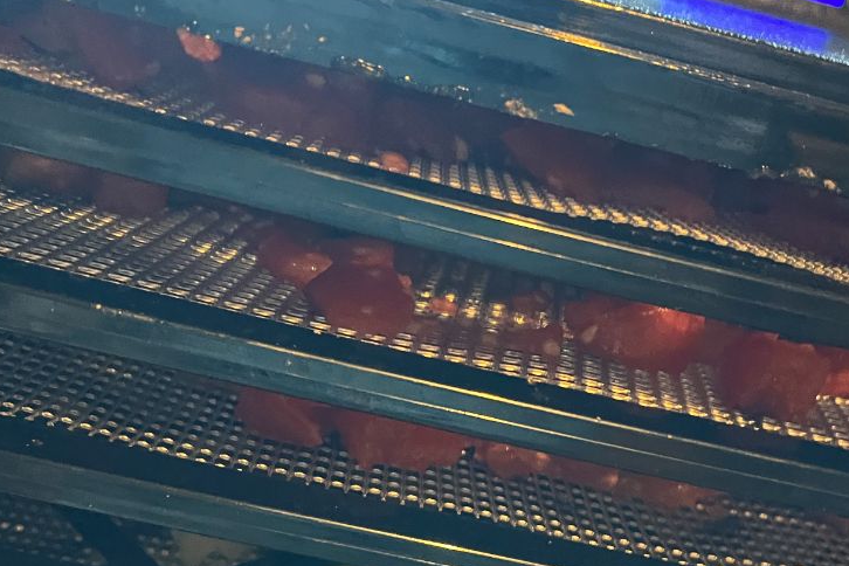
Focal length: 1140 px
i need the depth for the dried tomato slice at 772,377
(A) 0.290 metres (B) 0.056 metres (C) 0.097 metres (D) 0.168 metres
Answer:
(A)
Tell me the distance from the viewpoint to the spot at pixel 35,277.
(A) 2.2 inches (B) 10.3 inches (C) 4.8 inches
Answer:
(B)
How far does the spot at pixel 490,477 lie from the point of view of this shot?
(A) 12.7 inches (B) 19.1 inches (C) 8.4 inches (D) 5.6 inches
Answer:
(A)
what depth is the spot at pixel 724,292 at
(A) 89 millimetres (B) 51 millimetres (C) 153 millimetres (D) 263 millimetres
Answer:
(D)
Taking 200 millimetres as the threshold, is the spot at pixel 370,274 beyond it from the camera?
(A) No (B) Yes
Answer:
(B)
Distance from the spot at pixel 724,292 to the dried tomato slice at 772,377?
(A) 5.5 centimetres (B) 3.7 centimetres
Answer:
(B)
